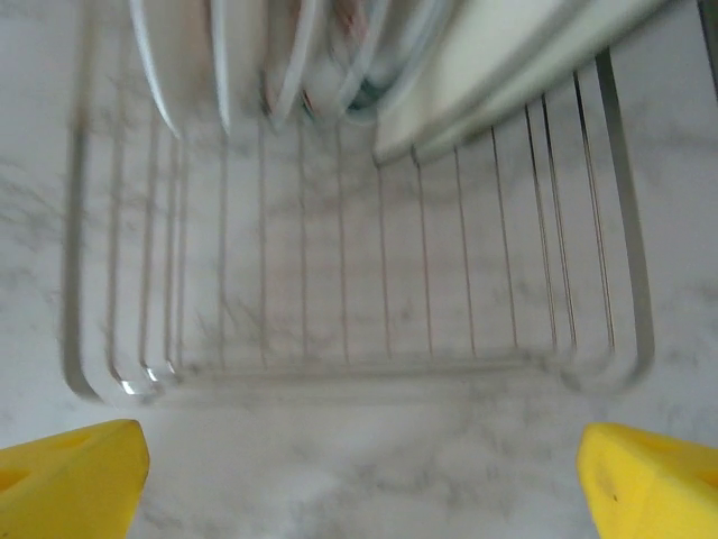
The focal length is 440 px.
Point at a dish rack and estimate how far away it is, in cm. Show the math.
Location: (270, 264)
Edges: (68, 201), (637, 215)
Size in pixels = sqrt((637 - 68)^2 + (215 - 201)^2) = 569 px
Physical size ≈ 46.7 cm
Distance from the camera = focal length * physical size / size in pixels = 440 * 46.7 / 569 = 36.1 cm
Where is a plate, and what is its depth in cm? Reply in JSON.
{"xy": [171, 27], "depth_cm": 22.6}
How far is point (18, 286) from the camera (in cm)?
35.6
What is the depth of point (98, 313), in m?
0.350
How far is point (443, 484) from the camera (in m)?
0.320
